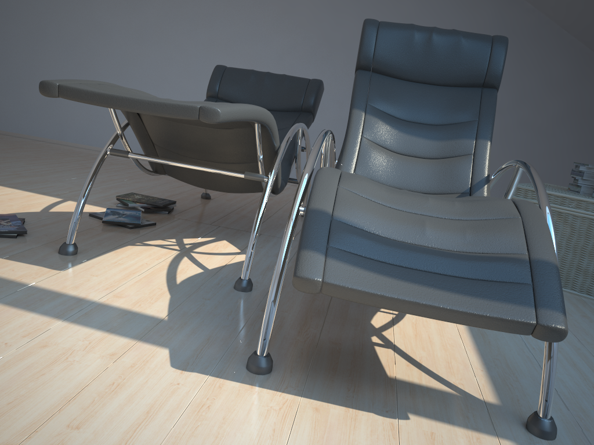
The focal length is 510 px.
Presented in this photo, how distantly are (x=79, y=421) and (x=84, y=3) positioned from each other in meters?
5.25

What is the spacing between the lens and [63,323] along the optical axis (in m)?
1.53

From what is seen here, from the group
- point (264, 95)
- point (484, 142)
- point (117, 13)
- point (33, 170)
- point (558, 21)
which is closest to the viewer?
point (484, 142)

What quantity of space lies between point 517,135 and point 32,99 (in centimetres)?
501

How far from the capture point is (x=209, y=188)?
2.69m

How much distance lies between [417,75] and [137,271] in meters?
1.66

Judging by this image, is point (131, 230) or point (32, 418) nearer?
point (32, 418)

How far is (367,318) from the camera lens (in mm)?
1938

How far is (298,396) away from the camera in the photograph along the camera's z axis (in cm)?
133

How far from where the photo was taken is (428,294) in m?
1.19

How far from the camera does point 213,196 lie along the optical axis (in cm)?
394

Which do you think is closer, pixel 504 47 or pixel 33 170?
pixel 504 47

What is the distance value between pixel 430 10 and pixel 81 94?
13.0 feet

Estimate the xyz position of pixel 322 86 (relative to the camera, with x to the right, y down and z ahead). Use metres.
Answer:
(0.16, -0.89, 3.36)

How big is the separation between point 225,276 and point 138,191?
1.80 m

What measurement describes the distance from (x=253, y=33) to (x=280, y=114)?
2.18 meters

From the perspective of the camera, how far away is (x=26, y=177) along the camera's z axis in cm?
356

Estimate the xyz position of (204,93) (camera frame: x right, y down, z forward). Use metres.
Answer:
(-0.94, -1.32, 5.24)

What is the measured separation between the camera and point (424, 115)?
251 centimetres

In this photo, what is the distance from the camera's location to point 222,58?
16.9 feet

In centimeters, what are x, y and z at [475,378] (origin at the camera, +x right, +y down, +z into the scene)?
(55, 48, 159)

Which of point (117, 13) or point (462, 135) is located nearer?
point (462, 135)

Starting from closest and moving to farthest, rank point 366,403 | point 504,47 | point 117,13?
point 366,403 → point 504,47 → point 117,13
